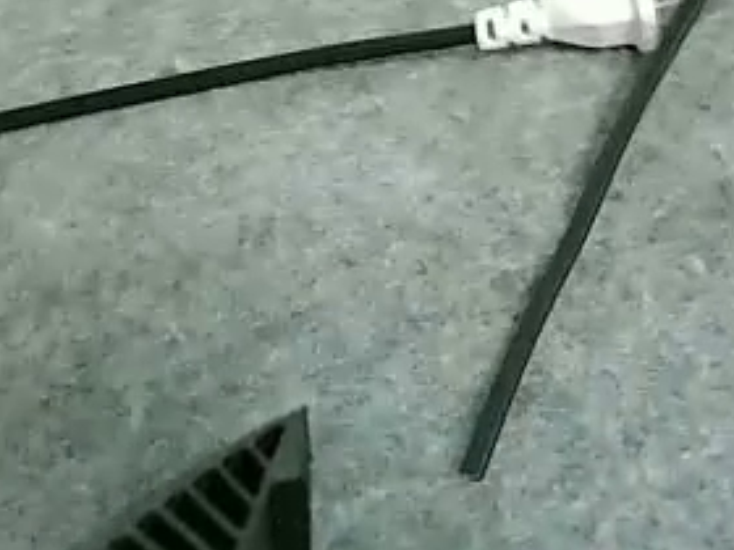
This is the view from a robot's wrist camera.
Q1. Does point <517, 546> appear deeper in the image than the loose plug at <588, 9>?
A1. No

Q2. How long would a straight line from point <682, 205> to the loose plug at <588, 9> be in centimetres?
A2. Roughly 5.4 centimeters

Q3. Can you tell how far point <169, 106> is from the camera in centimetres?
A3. Roughly 27.3 centimeters

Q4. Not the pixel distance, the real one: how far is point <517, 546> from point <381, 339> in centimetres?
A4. Roughly 4.9 centimeters

